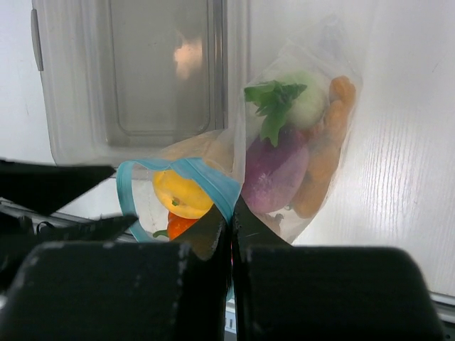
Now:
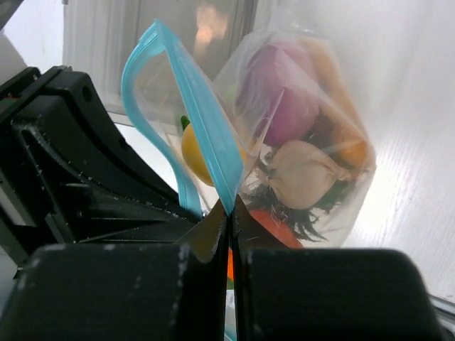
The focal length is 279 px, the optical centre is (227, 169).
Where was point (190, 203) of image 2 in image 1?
hidden
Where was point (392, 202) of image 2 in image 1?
[399, 208]
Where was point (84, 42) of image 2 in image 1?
[66, 99]
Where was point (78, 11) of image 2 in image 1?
[56, 70]
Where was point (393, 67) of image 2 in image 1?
[373, 76]
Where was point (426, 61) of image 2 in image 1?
[404, 65]
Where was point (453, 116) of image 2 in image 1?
[441, 114]
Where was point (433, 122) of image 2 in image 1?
[423, 123]
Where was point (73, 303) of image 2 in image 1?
on the gripper
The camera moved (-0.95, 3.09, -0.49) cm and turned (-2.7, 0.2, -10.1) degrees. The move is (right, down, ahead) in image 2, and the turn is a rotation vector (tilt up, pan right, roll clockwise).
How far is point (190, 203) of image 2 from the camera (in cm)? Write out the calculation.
Same point in image 1: hidden, so can't triangulate
Estimated depth ≈ 18.1 cm
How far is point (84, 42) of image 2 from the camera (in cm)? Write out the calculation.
Same point in image 1: (66, 99)
Lens distortion: small
With the camera's turn undone = (66, 99) rotated by (2.7, -0.2, 10.1) degrees = (78, 57)
Parallax in y = 57 − 42 = 15 px
Pixels from centre = 57 − 169 = -112 px
Depth = (focal length × move down − pixels from centre × move ahead) / parallax = (279 × 3.09 − (-112) × (-0.49)) / 15 = (862.11 − 54.88) / 15 = 807.23 / 15 = 53.8 cm
